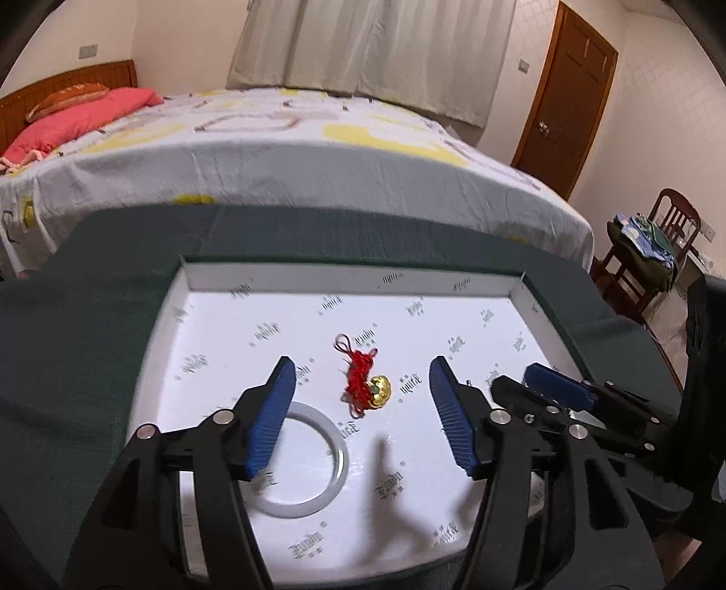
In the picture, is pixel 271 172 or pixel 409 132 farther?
pixel 409 132

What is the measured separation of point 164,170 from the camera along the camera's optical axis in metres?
0.33

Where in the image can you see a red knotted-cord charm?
(360, 379)

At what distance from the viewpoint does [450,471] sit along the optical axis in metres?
0.14

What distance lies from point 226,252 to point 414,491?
282mm

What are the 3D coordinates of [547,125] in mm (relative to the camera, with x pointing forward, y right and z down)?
(1517, 1425, -1301)

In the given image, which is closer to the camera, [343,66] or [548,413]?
[548,413]

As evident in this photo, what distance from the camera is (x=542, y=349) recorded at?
0.23 metres

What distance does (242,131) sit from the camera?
1.296ft

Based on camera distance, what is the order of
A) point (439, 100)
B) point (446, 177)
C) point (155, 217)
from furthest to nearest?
1. point (439, 100)
2. point (446, 177)
3. point (155, 217)

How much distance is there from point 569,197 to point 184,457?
2958 millimetres

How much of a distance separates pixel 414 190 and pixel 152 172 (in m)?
0.43

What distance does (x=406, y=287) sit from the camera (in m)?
0.25

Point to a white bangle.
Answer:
(338, 459)

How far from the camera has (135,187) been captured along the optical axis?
1.079 feet

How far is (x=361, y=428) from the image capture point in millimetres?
156

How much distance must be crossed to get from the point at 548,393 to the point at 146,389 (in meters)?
0.26

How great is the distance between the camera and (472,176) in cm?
40.5

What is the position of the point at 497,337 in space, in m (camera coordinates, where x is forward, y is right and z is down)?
(0.235, 0.124, 0.041)
